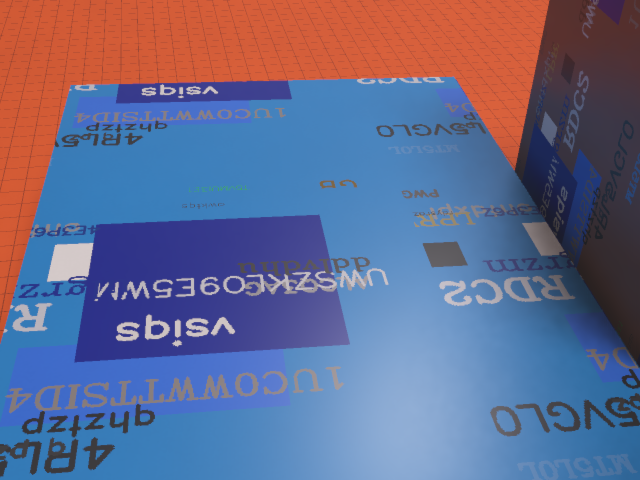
Estimate the true distance between the point at (426, 148) and the point at (568, 90). (Unit: inches) Round it. Write numbers in words. Answer: Two inches.
Estimate the true distance between the point at (101, 105) and the point at (267, 326). (Unit: inches) Round it. Write numbers in words. Answer: Five inches.
Estimate the true distance between the point at (62, 434) and the point at (597, 474). (Unit: inches) Round it. Write numbers in words. Answer: Four inches.
Which object lies further away from the lens, the point at (426, 148) or the point at (597, 474)? Answer: The point at (426, 148).
how far away is the point at (286, 229) from the camera in this shot
(Unit: inches) Round it. Write numbers in words. Answer: Nine inches.
Of the two, the point at (101, 105) and the point at (568, 90), which is closest to the camera? Answer: The point at (568, 90).
